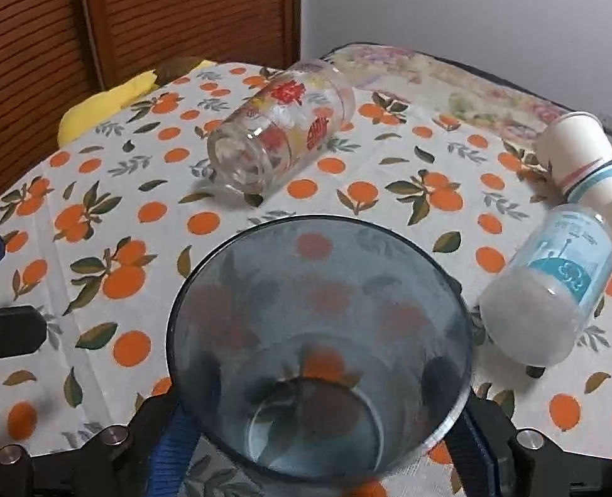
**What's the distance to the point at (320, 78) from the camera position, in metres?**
~0.261 m

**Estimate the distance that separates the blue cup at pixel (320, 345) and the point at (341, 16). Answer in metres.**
~2.339 m

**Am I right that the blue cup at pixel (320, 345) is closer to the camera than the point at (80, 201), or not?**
yep

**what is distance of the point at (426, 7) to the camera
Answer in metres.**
~1.712 m

